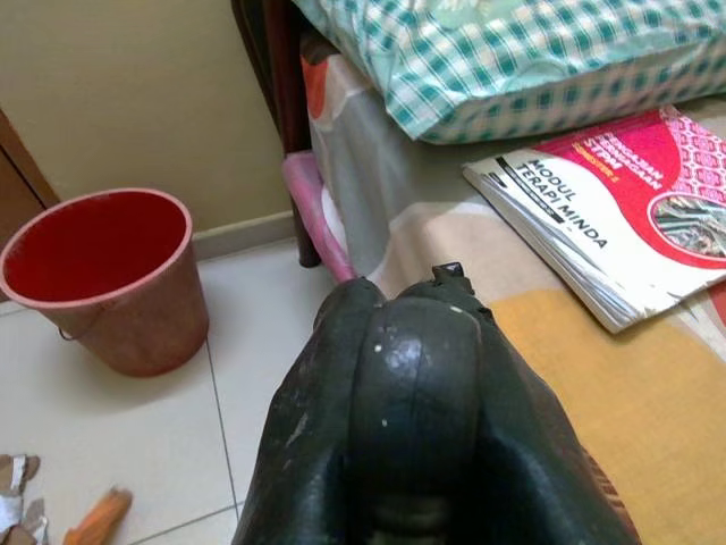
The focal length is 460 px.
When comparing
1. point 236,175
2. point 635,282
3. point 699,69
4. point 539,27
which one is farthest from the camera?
point 236,175

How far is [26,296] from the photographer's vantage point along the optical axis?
0.743 metres

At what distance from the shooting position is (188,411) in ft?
2.871

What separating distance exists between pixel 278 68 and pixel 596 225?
0.568 metres

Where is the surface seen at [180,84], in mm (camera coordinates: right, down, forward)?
(-328, -328, 825)

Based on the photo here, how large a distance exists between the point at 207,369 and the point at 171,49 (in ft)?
1.954

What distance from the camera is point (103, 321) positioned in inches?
29.94

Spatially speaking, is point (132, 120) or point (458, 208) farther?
point (132, 120)

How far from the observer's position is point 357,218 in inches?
23.38

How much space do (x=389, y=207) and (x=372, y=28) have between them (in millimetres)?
178

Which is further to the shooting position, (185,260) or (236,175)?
(236,175)

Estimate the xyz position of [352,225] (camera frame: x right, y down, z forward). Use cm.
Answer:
(-1.5, -5.6, 61.2)

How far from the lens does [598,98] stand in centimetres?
44.8

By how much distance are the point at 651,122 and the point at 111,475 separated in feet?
3.162

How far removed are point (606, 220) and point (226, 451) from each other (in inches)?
28.74

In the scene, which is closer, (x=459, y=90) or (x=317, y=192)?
(x=459, y=90)

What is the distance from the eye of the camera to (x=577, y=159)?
1.471ft

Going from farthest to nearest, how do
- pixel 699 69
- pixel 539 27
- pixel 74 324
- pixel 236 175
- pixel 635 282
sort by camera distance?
pixel 236 175, pixel 74 324, pixel 699 69, pixel 539 27, pixel 635 282

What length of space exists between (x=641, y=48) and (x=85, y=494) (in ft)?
3.311

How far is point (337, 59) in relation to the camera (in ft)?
1.931

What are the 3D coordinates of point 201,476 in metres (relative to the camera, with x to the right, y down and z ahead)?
(-0.283, 0.364, 0.803)

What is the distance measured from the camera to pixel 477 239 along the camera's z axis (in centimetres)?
40.4

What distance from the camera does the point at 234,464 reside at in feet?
2.673
